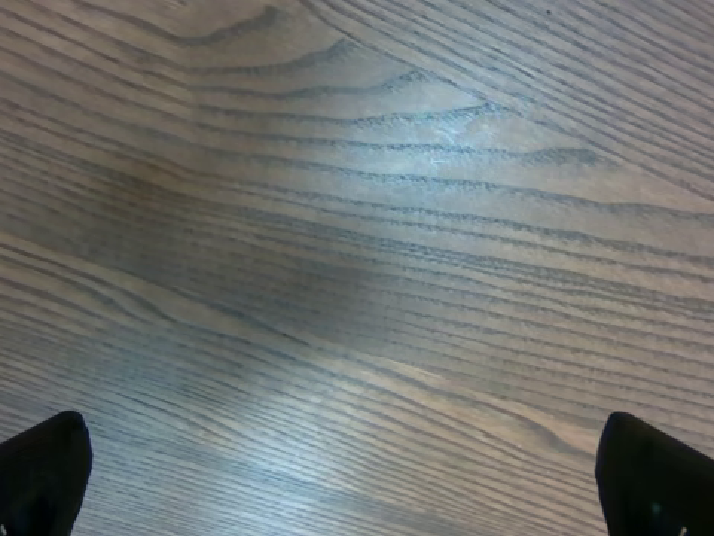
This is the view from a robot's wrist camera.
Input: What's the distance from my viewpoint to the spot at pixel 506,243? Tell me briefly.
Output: Measured from the camera, the spot at pixel 506,243 is 22.1 cm away.
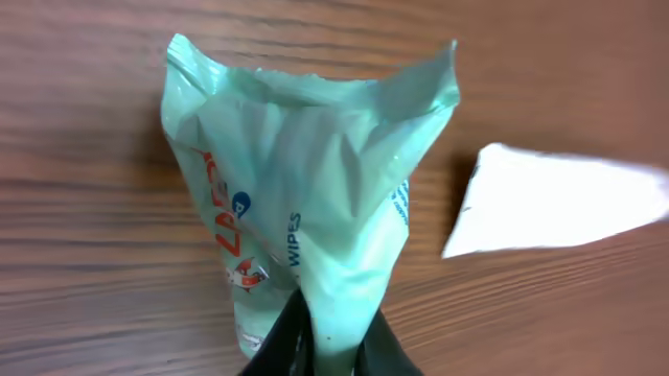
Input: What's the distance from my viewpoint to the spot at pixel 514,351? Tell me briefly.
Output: Measured from the camera, the spot at pixel 514,351 is 26.2 cm away.
